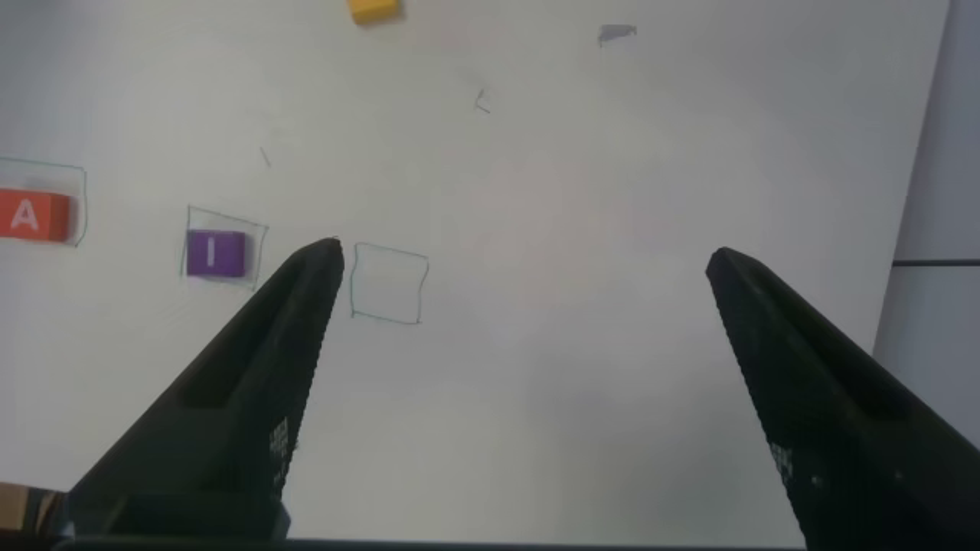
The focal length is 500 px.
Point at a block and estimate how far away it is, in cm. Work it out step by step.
Pixel: (35, 211)
Edges: (32, 240), (36, 191)
Apparent size = √((36 - 32)² + (240 - 191)²) = 49 px
Real size ≈ 3.0 cm
Distance = focal length · real size / apparent size = 500 · 3.0 / 49 = 30.6 cm
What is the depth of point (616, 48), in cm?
34.3
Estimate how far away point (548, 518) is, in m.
0.356
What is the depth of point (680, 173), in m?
0.351
